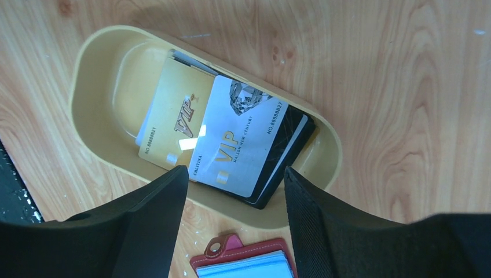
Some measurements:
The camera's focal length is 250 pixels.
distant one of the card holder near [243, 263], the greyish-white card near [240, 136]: card holder
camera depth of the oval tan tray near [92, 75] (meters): 0.175
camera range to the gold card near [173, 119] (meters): 0.190
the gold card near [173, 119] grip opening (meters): 0.042
